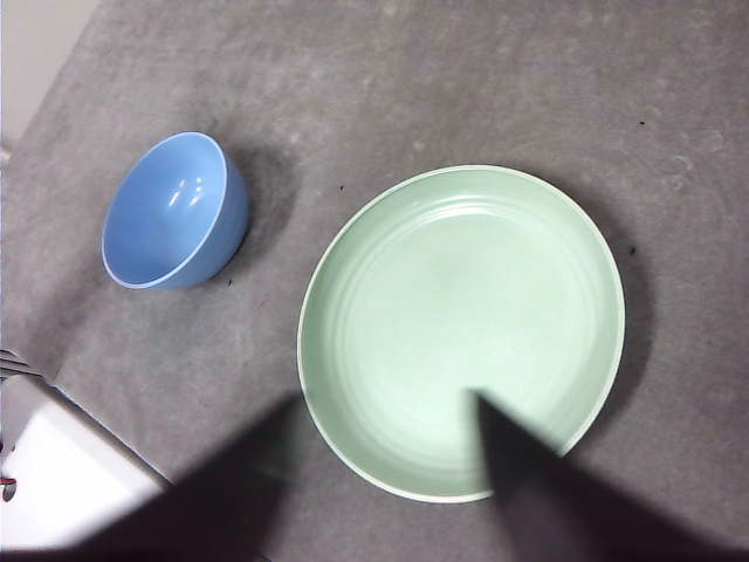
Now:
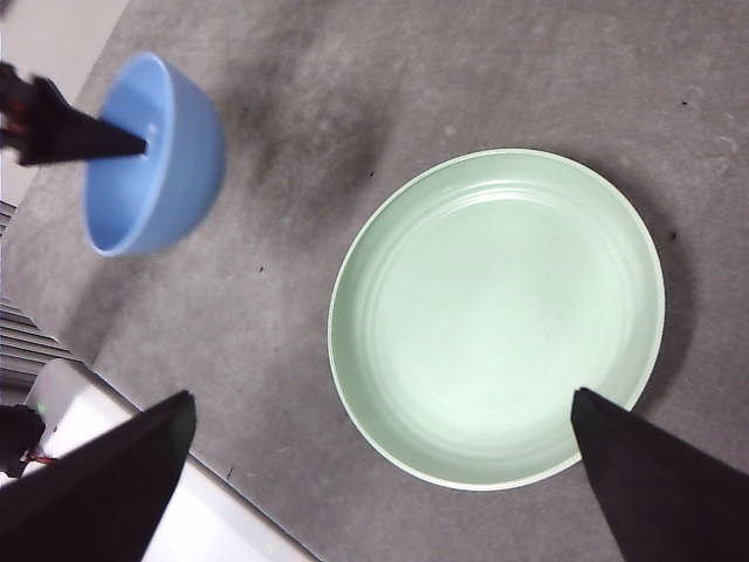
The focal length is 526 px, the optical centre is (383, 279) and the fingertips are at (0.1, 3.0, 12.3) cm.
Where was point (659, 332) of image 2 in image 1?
[619, 343]
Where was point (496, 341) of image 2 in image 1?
[463, 352]
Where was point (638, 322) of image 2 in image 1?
[600, 333]
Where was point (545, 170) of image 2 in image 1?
[511, 186]
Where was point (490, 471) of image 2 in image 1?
[459, 482]
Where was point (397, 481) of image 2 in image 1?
[367, 495]
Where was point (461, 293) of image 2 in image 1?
[429, 305]
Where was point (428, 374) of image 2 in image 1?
[397, 385]
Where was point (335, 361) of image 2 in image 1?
[304, 373]
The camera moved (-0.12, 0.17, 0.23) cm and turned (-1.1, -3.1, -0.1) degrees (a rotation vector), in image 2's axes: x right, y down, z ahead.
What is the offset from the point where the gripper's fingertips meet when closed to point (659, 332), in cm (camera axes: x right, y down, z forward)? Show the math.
In image 1: (619, 343)
Lens distortion: small
Corrected for the turn = (619, 343) rotated by (1.1, 3.1, 0.1) degrees = (653, 335)
Disparity in x = 653 - 659 = -6 px, too small to triangulate
Estimated depth: about 25.1 cm
Right of the camera: about 13.0 cm
Down from the camera: about 2.5 cm
From the fingertips = (right, down, depth) - fingertips = (13.0, 2.5, 25.1) - (0.1, 3.0, 12.3) = (12.9, -0.5, 12.8) cm
Would closing now pinch that exact spot? no
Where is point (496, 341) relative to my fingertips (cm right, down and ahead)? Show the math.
In image 1: (463, 352)
Lens distortion: small
Corrected for the turn = (463, 352) rotated by (1.1, 3.1, 0.1) degrees = (492, 343)
Disparity in x = 492 - 496 = -4 px, too small to triangulate
Estimated depth: about 31.2 cm
Right of the camera = (x - centre x) * depth / focal length = (496 - 383) * 31.2 / 526 = 6.7 cm
Down from the camera = (y - centre y) * depth / focal length = (341 - 279) * 31.2 / 526 = 3.7 cm
From the fingertips = (right, down, depth) - fingertips = (6.7, 3.7, 31.2) - (0.1, 3.0, 12.3) = (6.6, 0.7, 18.9) cm
Would closing now pinch that exact spot? no
